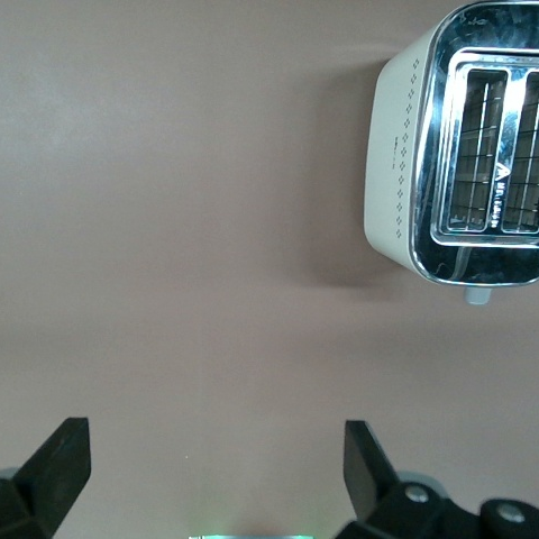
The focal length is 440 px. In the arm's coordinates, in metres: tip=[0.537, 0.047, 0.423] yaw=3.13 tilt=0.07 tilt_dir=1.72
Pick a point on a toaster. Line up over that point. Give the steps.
Toaster: at (483, 111)
Where the gripper would land: (234, 256)
Gap right in the picture ~ 0.231 m
Gap up in the picture ~ 0.157 m
Picture right, in the arm's axes = (cos(yaw), sin(yaw)) = (cos(3.13), sin(3.13)) = (-1.000, 0.012)
Picture up, in the arm's axes = (-sin(yaw), cos(yaw)) = (-0.012, -1.000)
Move = gap right * picture right + gap up * picture up = 0.231 * (-1.000, 0.012) + 0.157 * (-0.012, -1.000) = (-0.233, -0.154) m
New position = tip + move = (0.537, 0.047) + (-0.233, -0.154) = (0.304, -0.107) m
Length of the move = sqrt((-0.233)**2 + (-0.154)**2) = 0.279 m
Lined up before moving (within 0.02 m)? 0.279 >= 0.02, so no
